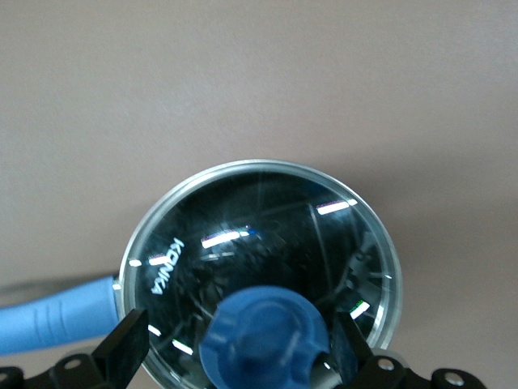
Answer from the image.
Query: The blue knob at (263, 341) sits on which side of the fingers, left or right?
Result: right
